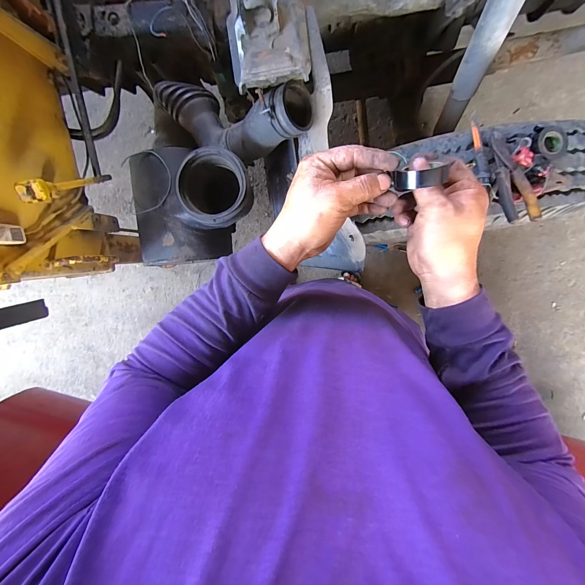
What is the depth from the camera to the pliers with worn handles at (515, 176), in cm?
50.1
